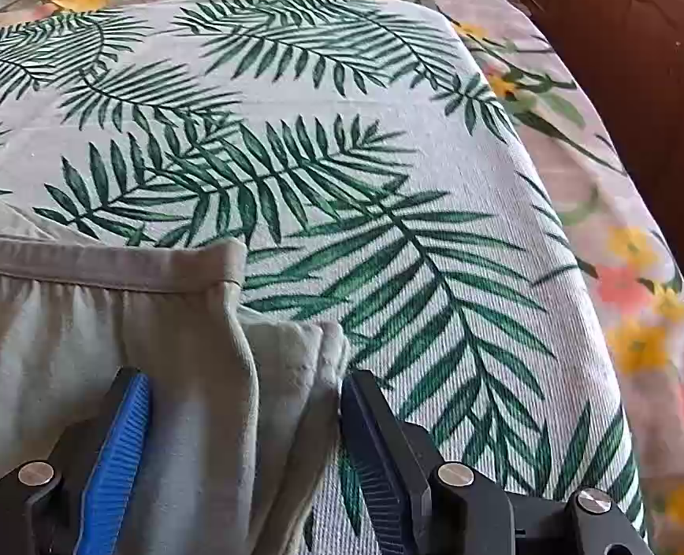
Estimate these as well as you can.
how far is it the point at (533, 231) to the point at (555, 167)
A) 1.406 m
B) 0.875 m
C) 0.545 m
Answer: C
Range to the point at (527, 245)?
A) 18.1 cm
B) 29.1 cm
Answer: A
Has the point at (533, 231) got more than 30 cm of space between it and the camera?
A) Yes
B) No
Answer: B
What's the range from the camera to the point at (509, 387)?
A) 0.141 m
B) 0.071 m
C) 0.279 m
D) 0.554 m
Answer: A
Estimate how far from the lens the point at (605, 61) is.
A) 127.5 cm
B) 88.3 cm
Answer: A
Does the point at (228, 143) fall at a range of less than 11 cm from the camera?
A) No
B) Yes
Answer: A
